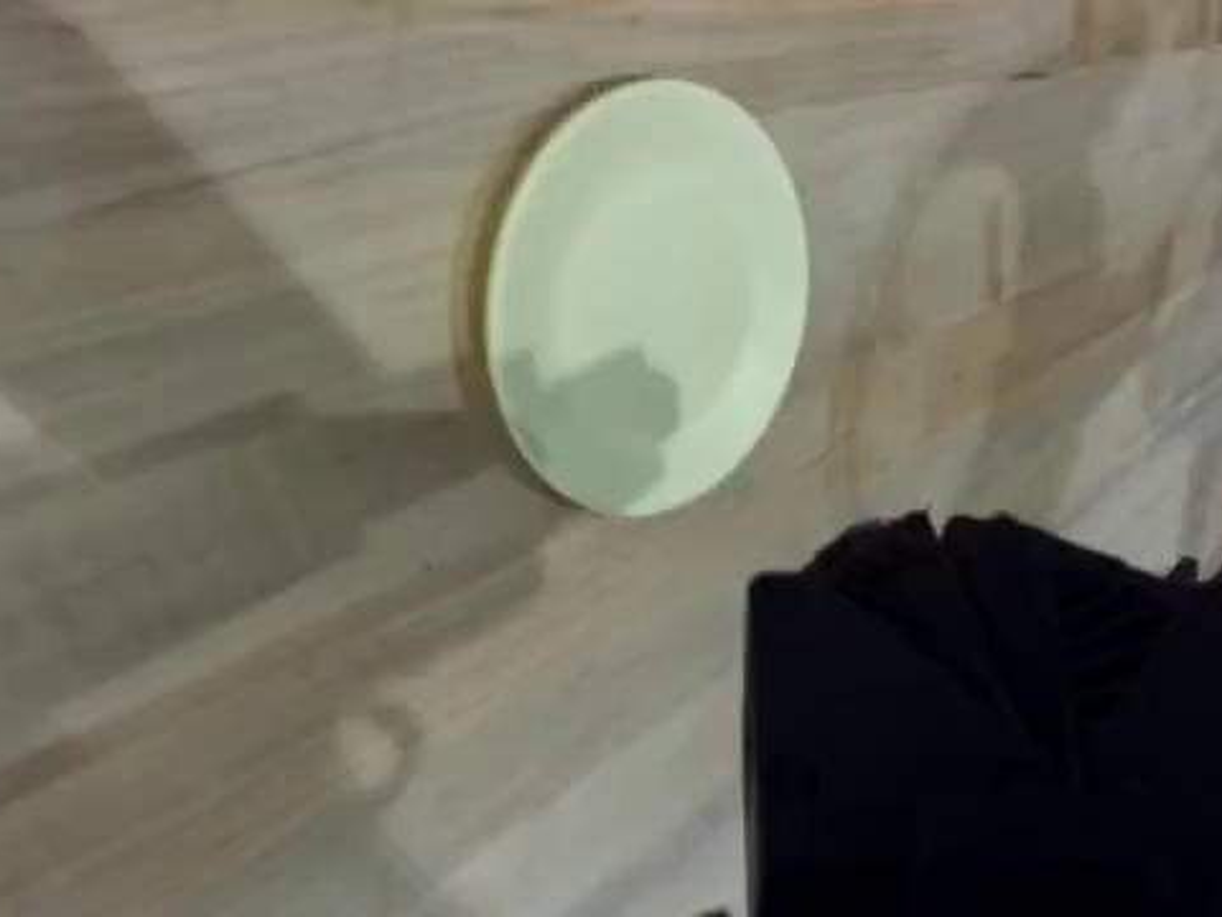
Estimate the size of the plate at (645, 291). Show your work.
Real size ~ 11.3 cm
Edges: (594, 507), (699, 84)
Size in pixels = sqrt((699 - 594)**2 + (507 - 84)**2) = 436 px
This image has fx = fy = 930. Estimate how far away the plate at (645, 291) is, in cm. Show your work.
Distance from the camera = focal length * real size / size in pixels = 930 * 11.3 / 436 = 24.1 cm
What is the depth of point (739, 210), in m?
0.263
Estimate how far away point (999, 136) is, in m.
0.369
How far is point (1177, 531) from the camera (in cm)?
71.2
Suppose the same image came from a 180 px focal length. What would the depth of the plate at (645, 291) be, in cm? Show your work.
Distance from the camera = focal length * real size / size in pixels = 180 * 11.3 / 436 = 4.7 cm
